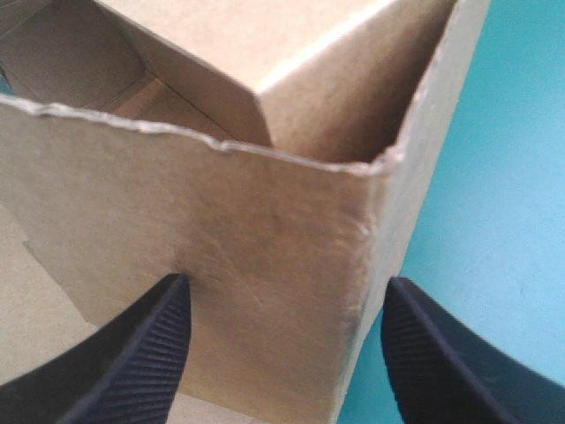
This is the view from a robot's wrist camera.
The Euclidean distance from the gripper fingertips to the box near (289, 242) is 3.3 cm.
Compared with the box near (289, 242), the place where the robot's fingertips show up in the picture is lower.
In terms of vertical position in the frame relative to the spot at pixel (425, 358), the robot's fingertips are further up.
